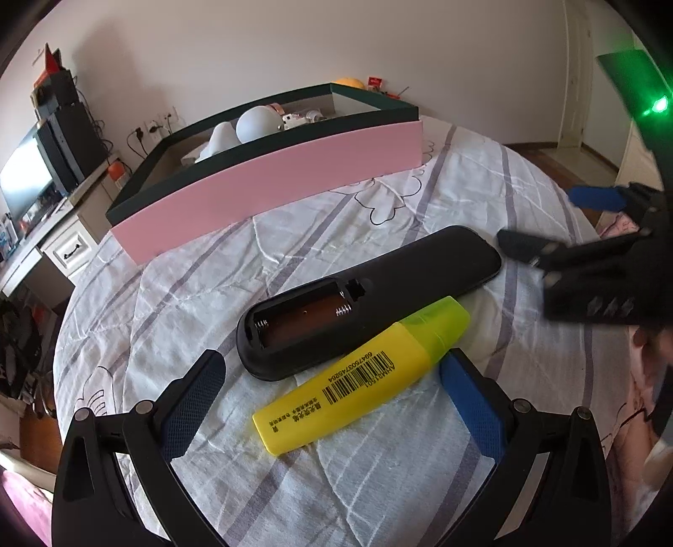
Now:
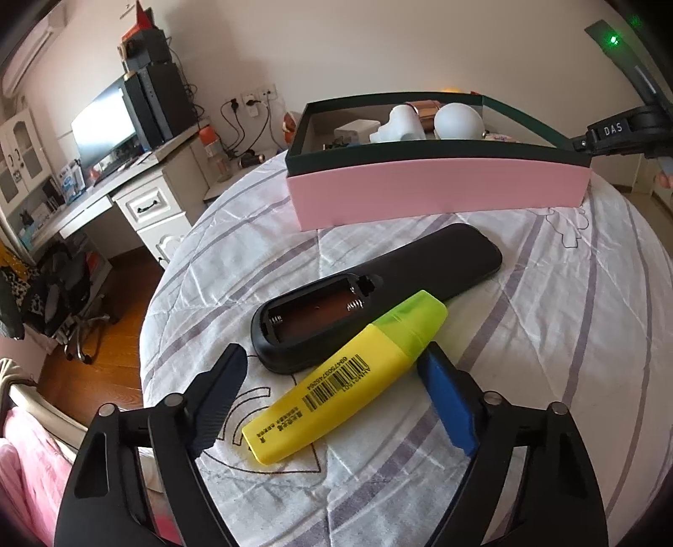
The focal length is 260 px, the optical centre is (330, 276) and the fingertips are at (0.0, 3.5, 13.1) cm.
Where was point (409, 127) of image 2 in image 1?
[217, 144]
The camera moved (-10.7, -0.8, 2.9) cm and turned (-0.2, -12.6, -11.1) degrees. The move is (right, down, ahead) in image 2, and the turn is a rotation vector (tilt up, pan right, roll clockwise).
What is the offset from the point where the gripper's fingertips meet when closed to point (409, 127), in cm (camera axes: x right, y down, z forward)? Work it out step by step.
Same point in image 1: (217, 144)
Lens distortion: too large to triangulate
Estimated depth ~ 20.3 cm
Right of the camera ~ 7.3 cm
Down from the camera ~ -13.8 cm
From the fingertips = (right, down, depth) - fingertips = (7.3, -13.8, 20.3) - (0.0, 3.5, 13.1) = (7.3, -17.3, 7.2) cm
Between the fingers? no
